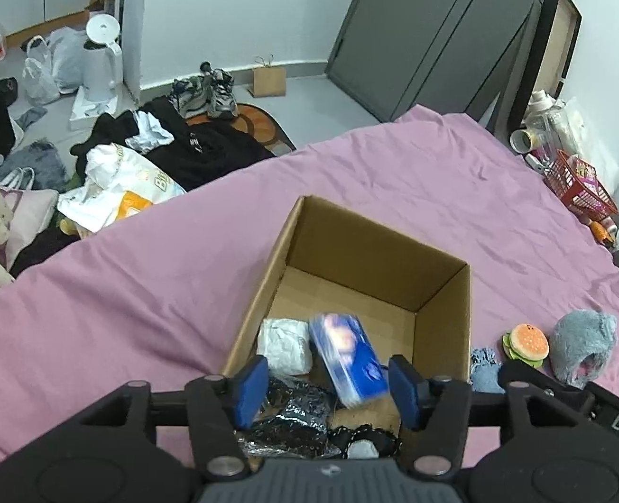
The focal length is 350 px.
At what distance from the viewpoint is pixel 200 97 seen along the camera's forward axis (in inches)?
44.67

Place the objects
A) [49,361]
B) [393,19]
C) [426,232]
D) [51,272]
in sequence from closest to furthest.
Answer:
[49,361] < [51,272] < [426,232] < [393,19]

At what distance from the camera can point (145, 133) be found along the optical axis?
0.75 metres

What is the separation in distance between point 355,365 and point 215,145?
0.84 meters

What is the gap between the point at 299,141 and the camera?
122.6 cm

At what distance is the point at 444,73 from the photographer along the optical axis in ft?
3.79

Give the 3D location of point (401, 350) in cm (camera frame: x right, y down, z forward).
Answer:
(8.6, 9.2, 31.3)

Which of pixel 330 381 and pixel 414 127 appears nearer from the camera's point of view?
pixel 330 381

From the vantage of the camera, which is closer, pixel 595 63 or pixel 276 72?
pixel 595 63

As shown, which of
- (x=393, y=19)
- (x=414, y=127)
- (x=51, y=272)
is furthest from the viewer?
(x=393, y=19)

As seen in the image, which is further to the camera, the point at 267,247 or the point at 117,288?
the point at 267,247

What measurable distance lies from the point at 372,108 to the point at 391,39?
337mm

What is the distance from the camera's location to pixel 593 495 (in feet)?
0.12

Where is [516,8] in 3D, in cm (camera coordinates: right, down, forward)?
(66.6, -83.5, 81.8)

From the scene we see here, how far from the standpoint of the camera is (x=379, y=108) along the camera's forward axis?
1457mm

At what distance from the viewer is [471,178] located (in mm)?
515

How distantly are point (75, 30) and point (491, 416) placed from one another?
167.7cm

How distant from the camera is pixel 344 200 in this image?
403mm

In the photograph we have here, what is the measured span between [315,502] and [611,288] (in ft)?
2.27

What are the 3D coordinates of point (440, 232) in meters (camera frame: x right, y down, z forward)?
(0.164, -0.026, 0.423)

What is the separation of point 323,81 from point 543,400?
1701 mm

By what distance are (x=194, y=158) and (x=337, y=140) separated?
47.9 cm

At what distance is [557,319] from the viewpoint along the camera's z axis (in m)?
0.40
